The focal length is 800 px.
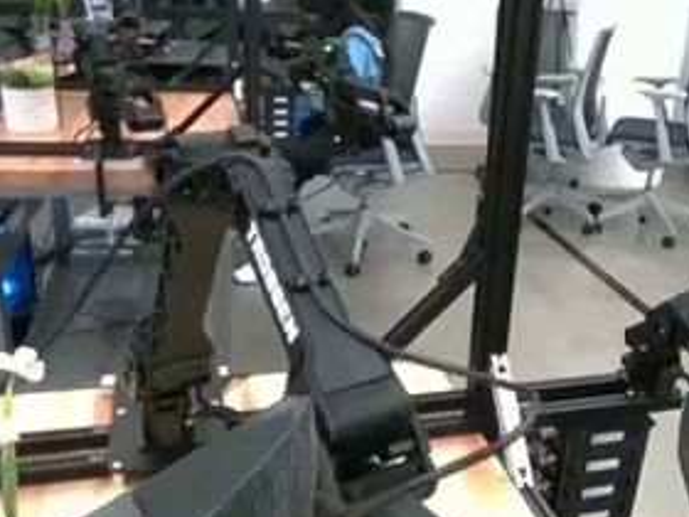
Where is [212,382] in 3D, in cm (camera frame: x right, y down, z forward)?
(-14.3, 13.8, 89.9)

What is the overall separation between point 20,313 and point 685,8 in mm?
3729

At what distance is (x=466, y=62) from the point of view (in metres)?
5.12

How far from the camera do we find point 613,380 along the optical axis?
103.1cm

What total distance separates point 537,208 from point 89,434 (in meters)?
3.71

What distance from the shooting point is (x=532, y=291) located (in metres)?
3.49

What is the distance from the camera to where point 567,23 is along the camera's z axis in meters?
4.29

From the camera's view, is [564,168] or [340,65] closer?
[340,65]

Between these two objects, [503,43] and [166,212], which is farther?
[503,43]

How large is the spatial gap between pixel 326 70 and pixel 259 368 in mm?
1093

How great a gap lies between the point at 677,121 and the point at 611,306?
1.33 meters

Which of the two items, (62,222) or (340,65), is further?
(62,222)

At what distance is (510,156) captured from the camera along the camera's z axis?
82.8 centimetres

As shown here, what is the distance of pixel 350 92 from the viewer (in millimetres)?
2196

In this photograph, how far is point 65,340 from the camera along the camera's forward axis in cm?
260.0

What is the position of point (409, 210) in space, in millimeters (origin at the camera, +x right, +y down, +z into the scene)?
(379, -268, 4503)

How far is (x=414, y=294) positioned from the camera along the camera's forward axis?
3423mm

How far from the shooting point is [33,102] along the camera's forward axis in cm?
235.2

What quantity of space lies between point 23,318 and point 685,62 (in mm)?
3678

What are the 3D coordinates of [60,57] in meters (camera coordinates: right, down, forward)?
(-0.827, -0.589, 2.476)

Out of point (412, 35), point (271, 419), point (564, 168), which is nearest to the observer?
point (271, 419)

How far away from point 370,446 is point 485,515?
0.36 meters

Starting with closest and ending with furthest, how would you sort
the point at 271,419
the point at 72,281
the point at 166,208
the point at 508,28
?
the point at 271,419 → the point at 166,208 → the point at 508,28 → the point at 72,281
